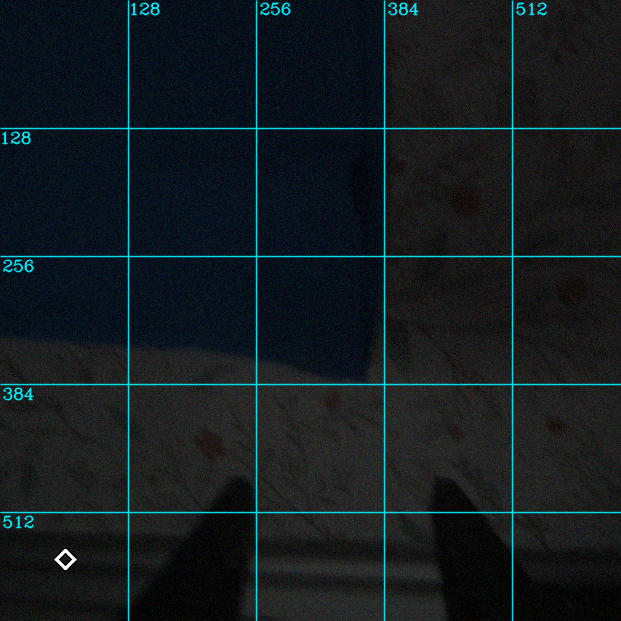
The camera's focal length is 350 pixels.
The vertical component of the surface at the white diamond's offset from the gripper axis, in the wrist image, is 170 millimeters down.
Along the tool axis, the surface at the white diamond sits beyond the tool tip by 80 millimeters.
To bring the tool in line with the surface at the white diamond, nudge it left.
